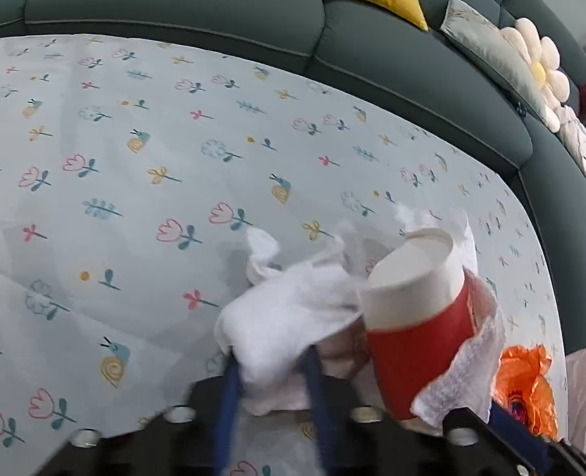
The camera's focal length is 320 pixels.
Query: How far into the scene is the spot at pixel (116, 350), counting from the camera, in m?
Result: 0.119
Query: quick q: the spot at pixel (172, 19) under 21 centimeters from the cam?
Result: no
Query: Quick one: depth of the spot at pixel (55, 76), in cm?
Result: 18.2
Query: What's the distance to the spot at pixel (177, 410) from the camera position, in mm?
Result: 72
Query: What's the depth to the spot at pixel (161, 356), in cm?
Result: 12.6
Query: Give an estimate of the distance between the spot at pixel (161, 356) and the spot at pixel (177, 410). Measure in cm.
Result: 6.1
